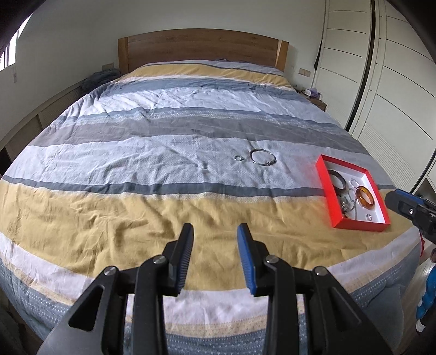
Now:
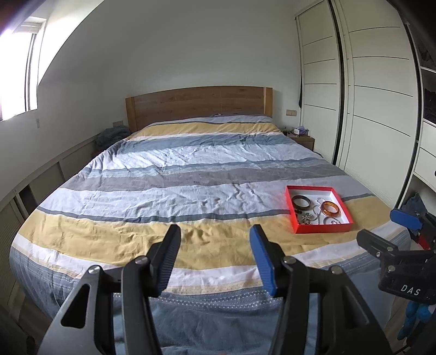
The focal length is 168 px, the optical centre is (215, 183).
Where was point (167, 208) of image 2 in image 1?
[149, 169]
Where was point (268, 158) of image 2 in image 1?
[286, 113]
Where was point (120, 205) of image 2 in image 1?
[86, 164]
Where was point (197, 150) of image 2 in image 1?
[197, 92]
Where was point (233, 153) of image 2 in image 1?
[242, 100]
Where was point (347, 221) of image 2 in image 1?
[383, 220]
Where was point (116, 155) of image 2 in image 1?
[98, 98]
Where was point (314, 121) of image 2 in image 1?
[328, 87]
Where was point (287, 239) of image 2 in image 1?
[325, 238]
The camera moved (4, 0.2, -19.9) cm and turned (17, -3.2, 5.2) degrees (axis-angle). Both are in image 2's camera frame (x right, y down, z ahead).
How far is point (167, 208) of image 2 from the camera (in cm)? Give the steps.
Same point in image 1: (149, 169)
Lens distortion: too large to triangulate
Depth by eye ≈ 53.7 cm
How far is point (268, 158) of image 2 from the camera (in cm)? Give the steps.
Same point in image 1: (286, 113)
Lens distortion: too large to triangulate
Depth by eye ≈ 91.7 cm
